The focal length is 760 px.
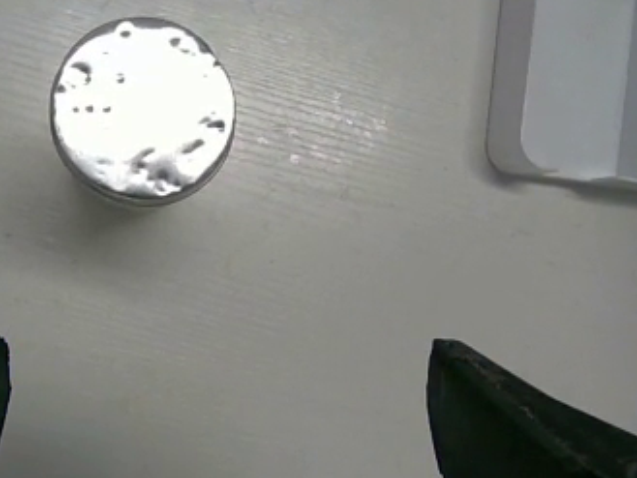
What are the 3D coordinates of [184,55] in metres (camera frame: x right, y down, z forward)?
(-0.042, -0.057, 0.236)

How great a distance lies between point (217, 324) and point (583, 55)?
0.818 ft

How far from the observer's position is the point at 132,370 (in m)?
0.376

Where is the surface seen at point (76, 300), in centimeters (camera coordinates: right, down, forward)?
(-12.1, 3.1, 36.8)

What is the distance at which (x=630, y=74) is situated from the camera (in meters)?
0.444

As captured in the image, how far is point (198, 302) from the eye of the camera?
1.261 feet

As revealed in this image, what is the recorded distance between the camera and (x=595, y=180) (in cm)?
42.6

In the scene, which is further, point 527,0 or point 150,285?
point 527,0

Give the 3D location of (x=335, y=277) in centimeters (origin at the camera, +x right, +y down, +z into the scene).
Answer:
(0.8, 2.1, 40.4)

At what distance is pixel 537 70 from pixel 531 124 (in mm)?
30

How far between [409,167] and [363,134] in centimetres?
3.1

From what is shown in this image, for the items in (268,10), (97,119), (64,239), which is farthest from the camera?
(268,10)

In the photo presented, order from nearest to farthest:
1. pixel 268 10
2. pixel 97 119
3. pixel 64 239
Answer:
pixel 97 119, pixel 64 239, pixel 268 10

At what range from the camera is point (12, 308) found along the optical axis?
0.360 m

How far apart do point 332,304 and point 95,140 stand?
0.201 metres

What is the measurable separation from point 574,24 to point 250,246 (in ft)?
0.712

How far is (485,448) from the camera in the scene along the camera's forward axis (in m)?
0.115

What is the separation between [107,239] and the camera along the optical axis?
37.2cm

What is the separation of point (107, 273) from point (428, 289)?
0.560 feet

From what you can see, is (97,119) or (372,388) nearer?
(97,119)

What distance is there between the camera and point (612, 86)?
1.453 feet

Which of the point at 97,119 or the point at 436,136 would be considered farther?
the point at 436,136

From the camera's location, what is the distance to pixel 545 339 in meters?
0.436
